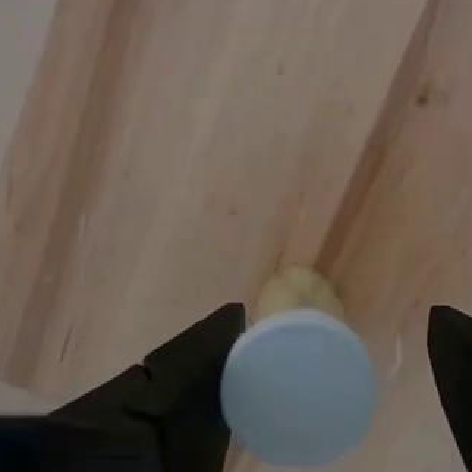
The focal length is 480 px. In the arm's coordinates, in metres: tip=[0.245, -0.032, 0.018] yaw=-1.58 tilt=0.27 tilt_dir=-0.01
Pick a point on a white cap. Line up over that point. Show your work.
White cap: at (299, 378)
Spot straight below the gripper: (344, 332)
Gap right in the picture ≈ -0.010 m
Gap up in the picture ≈ -0.002 m
Picture right, in the arm's axes = (cos(yaw), sin(yaw)) = (cos(-1.58), sin(-1.58)) = (-0.009, -1.000)
Picture up, in the arm's axes = (-sin(yaw), cos(yaw)) = (1.000, -0.009)
Move = gap right * picture right + gap up * picture up = -0.010 * (-0.009, -1.000) + (-0.002) * (1.000, -0.009) = (-0.002, 0.010) m
Goal = tip + move = (0.245, -0.032) + (-0.002, 0.010) = (0.243, -0.022) m
Distance to move = sqrt((-0.002)^2 + 0.010^2) = 0.010 m
Lined up before the move (within 0.02 m)? 0.010 < 0.02, so yes
